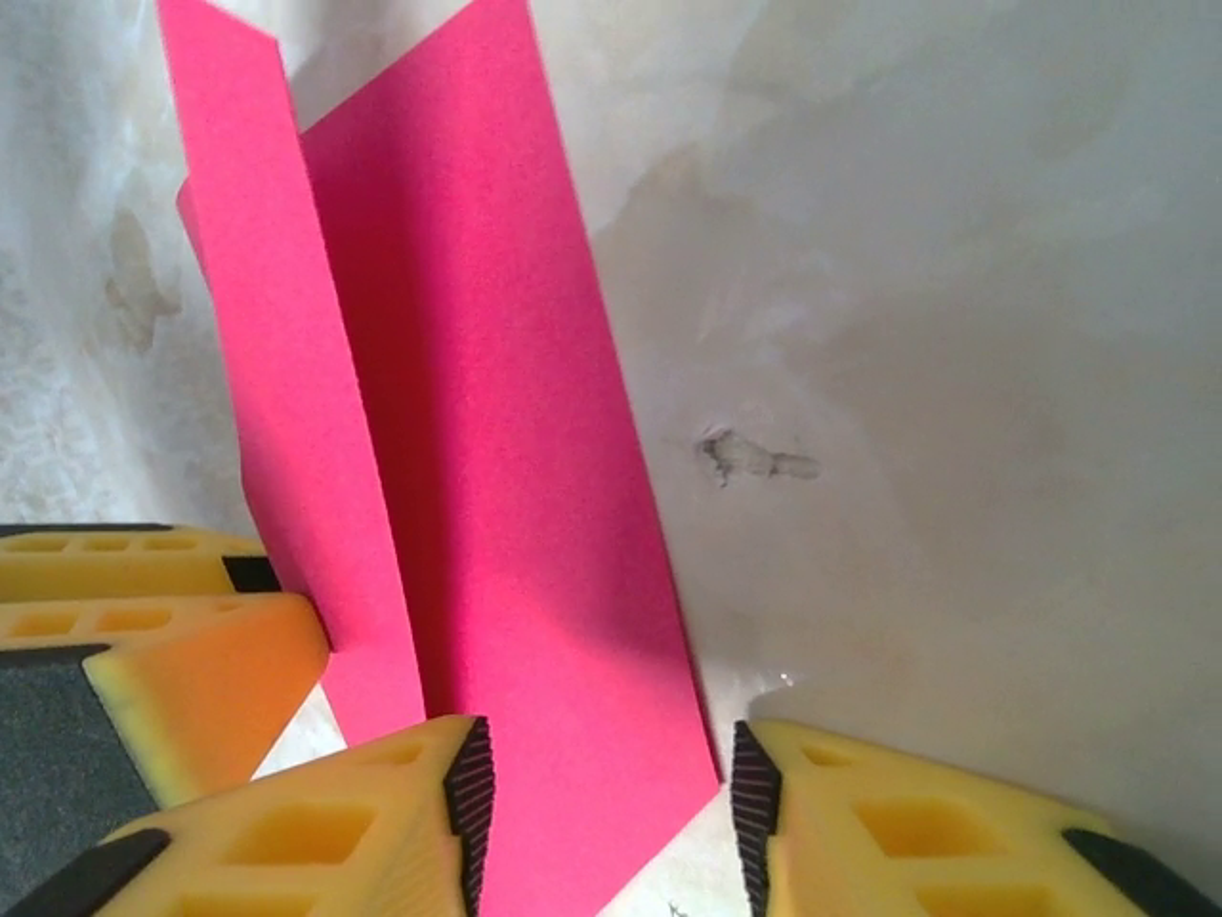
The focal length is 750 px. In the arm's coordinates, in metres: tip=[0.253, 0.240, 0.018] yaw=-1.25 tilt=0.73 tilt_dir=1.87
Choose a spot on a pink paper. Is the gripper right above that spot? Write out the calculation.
Pink paper: at (312, 482)
Spot straight below the gripper: (661, 711)
Offset right in the image ≈ -0.065 m
Offset up in the image ≈ 0.017 m
Image right, in the arm's axes = (cos(yaw), sin(yaw)) = (cos(-1.25), sin(-1.25)) = (0.315, -0.949)
Image up, in the arm's axes = (-sin(yaw), cos(yaw)) = (0.949, 0.315)
Move = offset right × image right + offset up × image up = -0.065 × (0.315, -0.949) + 0.017 × (0.949, 0.315) = (-0.004, 0.067) m
Goal = tip + move = (0.253, 0.240) + (-0.004, 0.067) = (0.249, 0.307) m
Distance to move = √((-0.004)² + 0.067²) = 0.067 m
Lined up (within 0.02 m)? 0.067 ≥ 0.02, so no
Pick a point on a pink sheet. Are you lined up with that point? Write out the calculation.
Pink sheet: at (516, 482)
Spot straight below the gripper: (661, 711)
Offset right in the image ≈ -0.026 m
Offset up in the image ≈ 0.027 m
Image right, in the arm's axes = (cos(yaw), sin(yaw)) = (cos(-1.25), sin(-1.25)) = (0.315, -0.949)
Image up, in the arm's axes = (-sin(yaw), cos(yaw)) = (0.949, 0.315)
Move = offset right × image right + offset up × image up = -0.026 × (0.315, -0.949) + 0.027 × (0.949, 0.315) = (0.017, 0.033) m
Goal = tip + move = (0.253, 0.240) + (0.017, 0.033) = (0.270, 0.273) m
Distance to move = √(0.017² + 0.033²) = 0.037 m
Lined up (within 0.02 m)? 0.037 ≥ 0.02, so no
